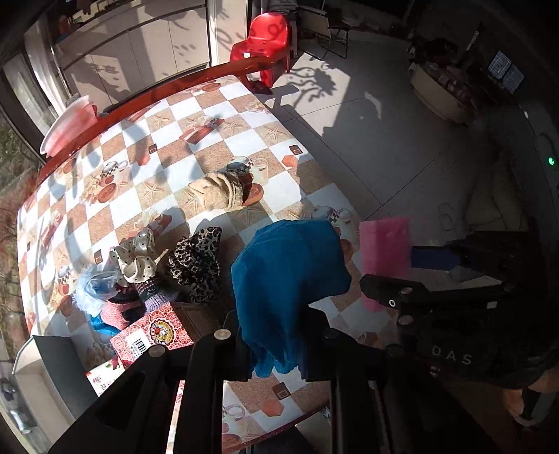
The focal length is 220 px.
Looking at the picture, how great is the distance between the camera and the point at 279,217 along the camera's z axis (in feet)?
1.147

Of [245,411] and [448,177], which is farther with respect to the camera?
[448,177]

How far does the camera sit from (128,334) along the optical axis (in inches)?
5.13

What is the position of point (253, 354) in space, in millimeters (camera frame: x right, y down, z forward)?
(-10, 48, 72)

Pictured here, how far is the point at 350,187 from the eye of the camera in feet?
3.504

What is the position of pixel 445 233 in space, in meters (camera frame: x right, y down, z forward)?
(1.031, 0.022, 1.051)

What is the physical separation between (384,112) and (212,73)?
1.372 metres

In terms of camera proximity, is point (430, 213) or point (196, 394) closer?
point (196, 394)

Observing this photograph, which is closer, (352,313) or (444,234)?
(352,313)

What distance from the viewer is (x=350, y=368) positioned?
58 millimetres

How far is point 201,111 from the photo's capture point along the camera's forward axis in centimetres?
42.9

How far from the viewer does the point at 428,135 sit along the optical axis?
1.409 meters

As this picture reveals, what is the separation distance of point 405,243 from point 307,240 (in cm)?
10.5

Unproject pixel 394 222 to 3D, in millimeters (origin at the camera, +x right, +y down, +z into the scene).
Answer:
(89, -5, 151)

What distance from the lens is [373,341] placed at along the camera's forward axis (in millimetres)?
281

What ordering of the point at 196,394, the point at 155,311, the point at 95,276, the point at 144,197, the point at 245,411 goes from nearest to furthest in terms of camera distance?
1. the point at 196,394
2. the point at 155,311
3. the point at 95,276
4. the point at 245,411
5. the point at 144,197

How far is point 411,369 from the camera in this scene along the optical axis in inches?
2.04

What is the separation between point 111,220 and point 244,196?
0.859 ft

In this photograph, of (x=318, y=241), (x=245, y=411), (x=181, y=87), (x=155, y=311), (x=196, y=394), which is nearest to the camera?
(x=196, y=394)

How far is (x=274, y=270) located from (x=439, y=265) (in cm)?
13.5

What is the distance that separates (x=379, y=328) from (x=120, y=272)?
382mm

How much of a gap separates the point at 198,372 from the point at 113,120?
0.857m

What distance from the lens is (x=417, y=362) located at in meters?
0.054
